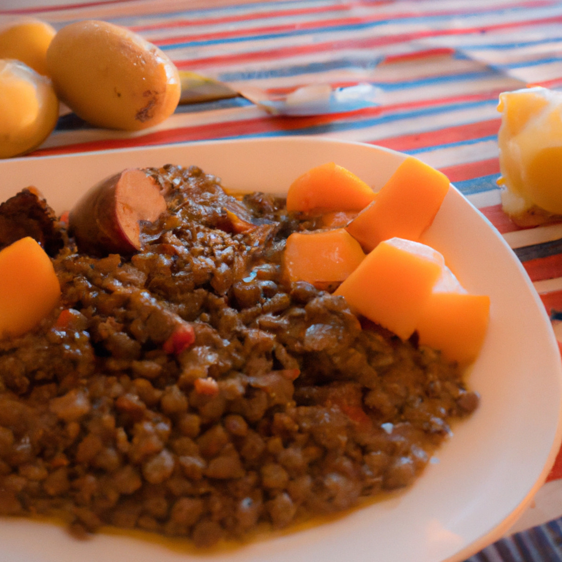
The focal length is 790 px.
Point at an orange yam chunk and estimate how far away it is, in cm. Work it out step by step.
Pixel: (394, 284)
Endpoints: (361, 314), (432, 247)
Apparent size = √((432 - 361)² + (314 - 247)²) = 98 px
True size ≈ 3.2 cm
Distance from the camera = focal length × true size / apparent size = 790 × 3.2 / 98 = 25.8 cm
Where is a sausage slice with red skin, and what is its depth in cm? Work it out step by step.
Pixel: (115, 213)
Endpoints: (76, 244), (155, 181)
Apparent size = √((155 - 76)² + (244 - 181)²) = 101 px
True size ≈ 3.7 cm
Distance from the camera = focal length × true size / apparent size = 790 × 3.7 / 101 = 28.9 cm
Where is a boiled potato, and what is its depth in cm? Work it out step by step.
Pixel: (112, 76)
Endpoints: (51, 44), (174, 107)
Apparent size = √((174 - 51)² + (107 - 44)²) = 138 px
True size ≈ 5.9 cm
Distance from the camera = focal length × true size / apparent size = 790 × 5.9 / 138 = 33.8 cm
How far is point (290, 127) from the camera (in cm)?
38.0
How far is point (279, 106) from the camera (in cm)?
38.5
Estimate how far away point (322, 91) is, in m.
0.40
